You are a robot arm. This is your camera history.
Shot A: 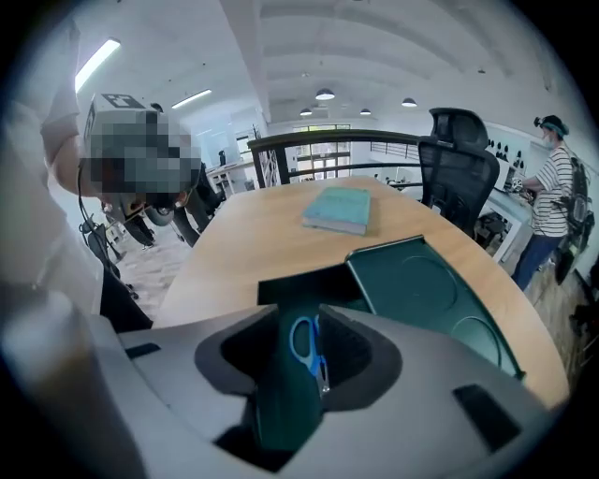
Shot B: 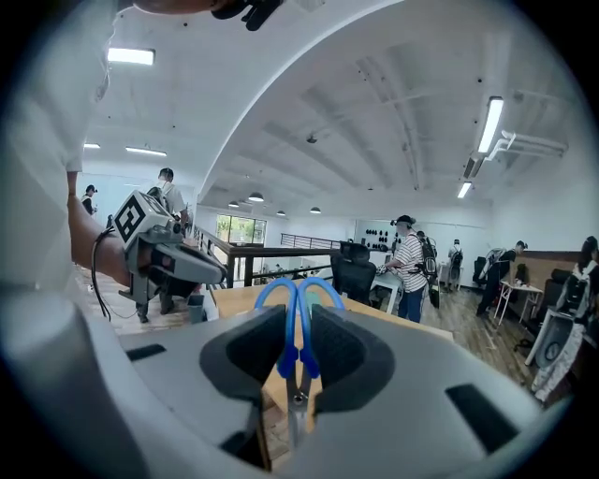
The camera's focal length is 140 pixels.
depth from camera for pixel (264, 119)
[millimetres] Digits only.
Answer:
1009
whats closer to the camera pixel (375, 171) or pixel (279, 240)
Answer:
pixel (375, 171)
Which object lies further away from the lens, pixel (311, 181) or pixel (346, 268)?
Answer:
pixel (311, 181)
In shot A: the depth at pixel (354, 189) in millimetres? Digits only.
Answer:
483
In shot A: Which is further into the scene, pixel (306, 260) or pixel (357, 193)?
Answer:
pixel (357, 193)
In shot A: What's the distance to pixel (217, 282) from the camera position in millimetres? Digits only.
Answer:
259
